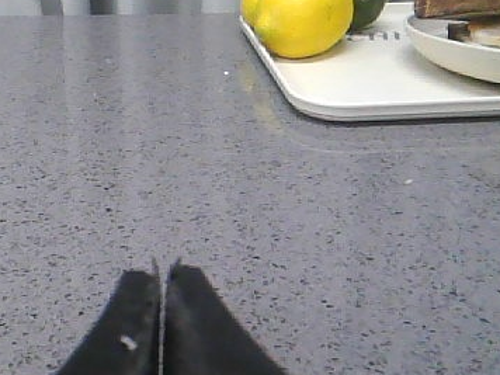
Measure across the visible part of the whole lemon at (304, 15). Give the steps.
True size ≈ 7.3 cm
Endpoints: (256, 15), (351, 15)
Size in pixels = 351 - 256 = 95 px
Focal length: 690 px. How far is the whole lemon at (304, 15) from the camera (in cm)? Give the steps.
Depth = focal length · true size / size in pixels = 690 · 7.3 / 95 = 53.0 cm
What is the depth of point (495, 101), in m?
0.405
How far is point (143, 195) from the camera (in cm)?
33.2
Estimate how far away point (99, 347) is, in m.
0.090
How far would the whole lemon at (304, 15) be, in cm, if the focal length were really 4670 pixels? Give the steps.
Depth = focal length · true size / size in pixels = 4670 · 7.3 / 95 = 358.9 cm
